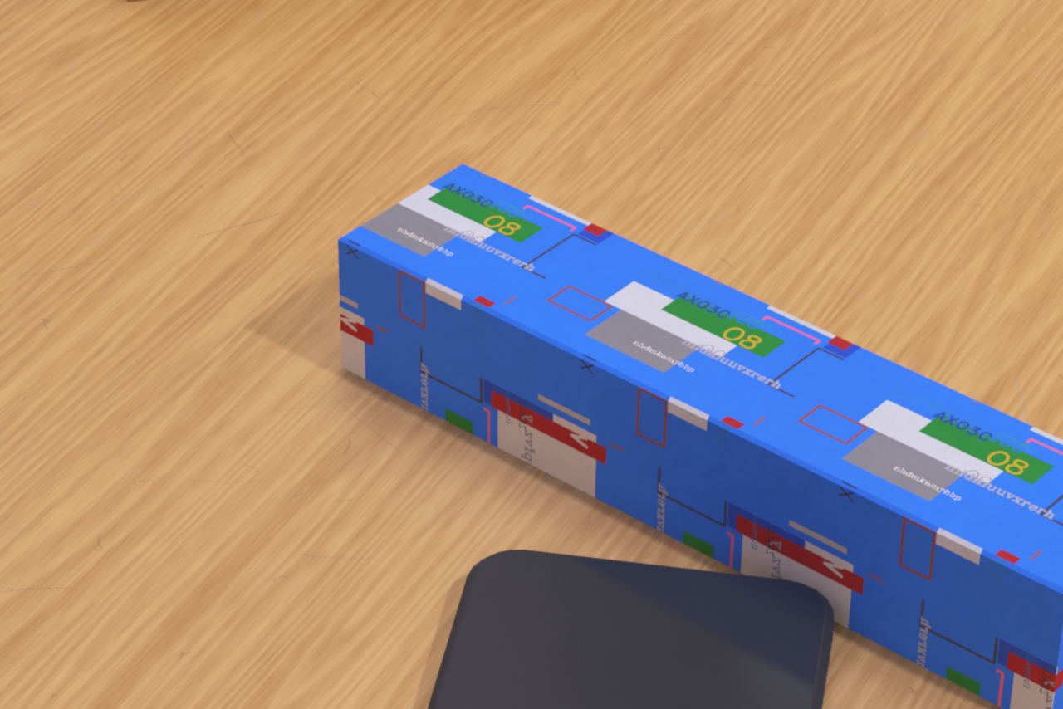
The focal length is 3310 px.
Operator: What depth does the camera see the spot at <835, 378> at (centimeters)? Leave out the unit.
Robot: 69.2
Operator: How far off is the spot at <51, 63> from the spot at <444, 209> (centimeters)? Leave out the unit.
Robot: 16.8
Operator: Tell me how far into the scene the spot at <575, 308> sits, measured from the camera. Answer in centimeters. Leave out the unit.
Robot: 71.3
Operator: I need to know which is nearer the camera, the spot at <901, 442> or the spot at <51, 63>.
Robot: spot at <901, 442>
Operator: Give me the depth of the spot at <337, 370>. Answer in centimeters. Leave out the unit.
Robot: 75.6
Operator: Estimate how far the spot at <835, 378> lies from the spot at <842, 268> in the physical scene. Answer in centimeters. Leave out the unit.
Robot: 10.3
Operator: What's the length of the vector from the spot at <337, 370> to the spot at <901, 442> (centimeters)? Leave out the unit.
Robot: 14.5
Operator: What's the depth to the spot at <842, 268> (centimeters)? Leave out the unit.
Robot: 79.2
